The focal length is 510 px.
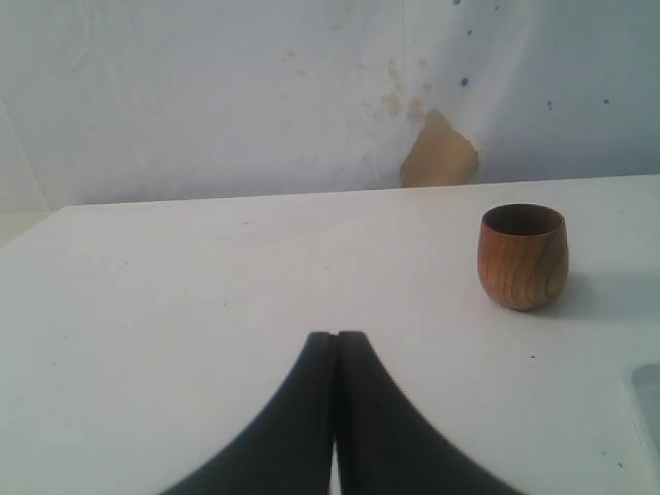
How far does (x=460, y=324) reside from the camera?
44.5 centimetres

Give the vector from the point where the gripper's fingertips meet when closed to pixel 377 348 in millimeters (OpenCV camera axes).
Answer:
(40, 72, 309)

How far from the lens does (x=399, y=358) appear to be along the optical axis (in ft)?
1.361

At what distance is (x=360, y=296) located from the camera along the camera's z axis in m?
0.503

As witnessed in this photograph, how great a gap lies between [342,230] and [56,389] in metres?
0.355

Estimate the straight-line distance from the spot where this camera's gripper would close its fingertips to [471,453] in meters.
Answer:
0.253

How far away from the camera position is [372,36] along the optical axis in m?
0.699

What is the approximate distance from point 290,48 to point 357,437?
27.74 inches

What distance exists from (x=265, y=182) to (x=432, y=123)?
277 millimetres

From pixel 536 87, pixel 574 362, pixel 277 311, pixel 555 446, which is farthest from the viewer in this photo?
pixel 536 87

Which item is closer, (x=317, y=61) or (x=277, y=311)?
(x=277, y=311)

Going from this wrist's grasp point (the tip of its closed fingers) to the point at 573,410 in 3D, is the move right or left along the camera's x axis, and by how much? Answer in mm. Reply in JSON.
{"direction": "right", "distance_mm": 163}

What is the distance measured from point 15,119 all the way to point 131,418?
0.644m

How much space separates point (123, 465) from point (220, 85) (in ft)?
1.805

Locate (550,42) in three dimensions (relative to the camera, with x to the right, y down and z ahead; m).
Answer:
(0.291, -0.240, 0.675)

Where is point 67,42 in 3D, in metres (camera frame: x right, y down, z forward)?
(-0.384, -0.267, 0.753)

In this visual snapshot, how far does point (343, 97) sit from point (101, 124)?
0.388 metres

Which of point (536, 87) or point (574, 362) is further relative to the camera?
point (536, 87)

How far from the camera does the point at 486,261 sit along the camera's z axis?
1.457ft

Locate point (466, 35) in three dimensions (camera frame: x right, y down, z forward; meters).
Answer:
(0.184, -0.253, 0.684)

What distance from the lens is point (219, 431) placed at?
0.368 meters

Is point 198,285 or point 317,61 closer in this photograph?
point 198,285

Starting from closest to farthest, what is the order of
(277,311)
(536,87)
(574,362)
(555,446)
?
(555,446), (574,362), (277,311), (536,87)

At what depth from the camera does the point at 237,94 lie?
0.758 metres

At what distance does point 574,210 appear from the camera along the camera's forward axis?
2.037ft

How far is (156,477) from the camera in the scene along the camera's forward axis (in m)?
0.339

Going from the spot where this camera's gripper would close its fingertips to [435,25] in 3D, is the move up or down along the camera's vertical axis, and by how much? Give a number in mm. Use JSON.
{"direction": "up", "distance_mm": 298}
